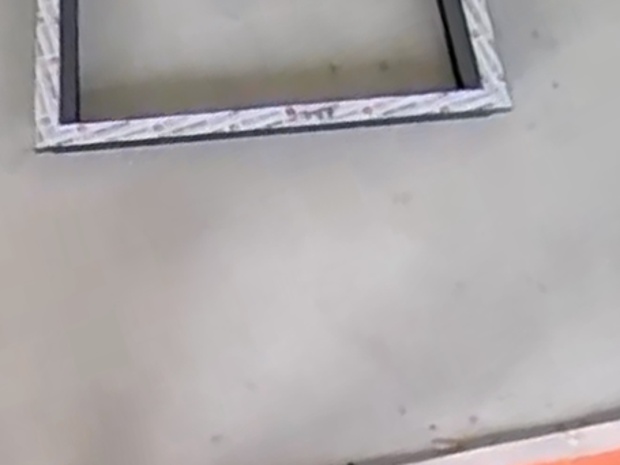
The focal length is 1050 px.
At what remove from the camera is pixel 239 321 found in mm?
1479

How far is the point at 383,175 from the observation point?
5.165ft

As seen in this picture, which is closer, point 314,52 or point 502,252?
point 502,252

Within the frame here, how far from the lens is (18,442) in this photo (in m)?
1.357

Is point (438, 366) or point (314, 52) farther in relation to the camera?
point (314, 52)

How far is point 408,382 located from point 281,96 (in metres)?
0.518

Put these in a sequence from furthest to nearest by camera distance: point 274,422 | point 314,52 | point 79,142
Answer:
1. point 314,52
2. point 79,142
3. point 274,422

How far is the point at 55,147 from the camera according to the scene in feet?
5.033

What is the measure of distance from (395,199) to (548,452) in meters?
0.408

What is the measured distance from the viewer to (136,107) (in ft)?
5.451

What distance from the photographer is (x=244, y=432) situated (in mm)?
1388

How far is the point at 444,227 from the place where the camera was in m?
1.546

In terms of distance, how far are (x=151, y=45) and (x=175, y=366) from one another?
567 mm

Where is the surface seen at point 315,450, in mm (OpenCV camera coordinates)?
(6, 286, 1395)

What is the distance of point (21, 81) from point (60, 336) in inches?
17.60

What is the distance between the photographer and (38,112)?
1.554 m

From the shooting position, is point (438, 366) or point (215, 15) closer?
point (438, 366)

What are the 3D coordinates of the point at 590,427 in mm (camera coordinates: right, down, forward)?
(376, 263, 1474)

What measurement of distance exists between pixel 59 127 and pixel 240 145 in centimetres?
27.4

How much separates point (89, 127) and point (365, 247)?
1.472 ft

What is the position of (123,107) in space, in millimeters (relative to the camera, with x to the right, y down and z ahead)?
(-298, -201, 1657)

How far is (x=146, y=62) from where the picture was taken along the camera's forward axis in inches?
66.54

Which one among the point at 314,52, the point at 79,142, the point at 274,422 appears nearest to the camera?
the point at 274,422
